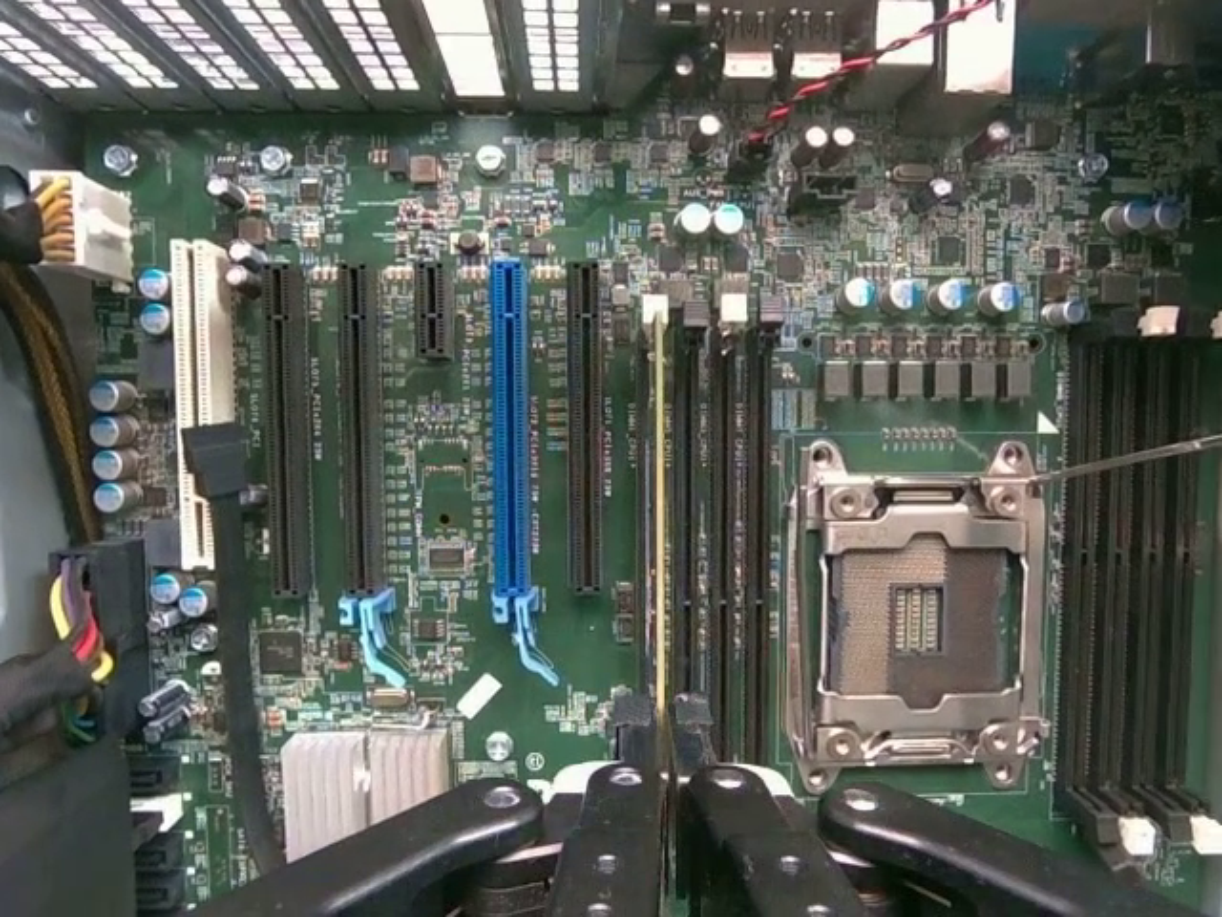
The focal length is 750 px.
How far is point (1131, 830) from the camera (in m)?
0.208
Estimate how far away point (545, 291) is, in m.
0.210
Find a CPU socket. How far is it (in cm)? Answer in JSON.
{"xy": [913, 583], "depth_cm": 21.5}
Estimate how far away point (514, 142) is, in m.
0.207
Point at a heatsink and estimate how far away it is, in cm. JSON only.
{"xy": [350, 782], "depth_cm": 20.6}
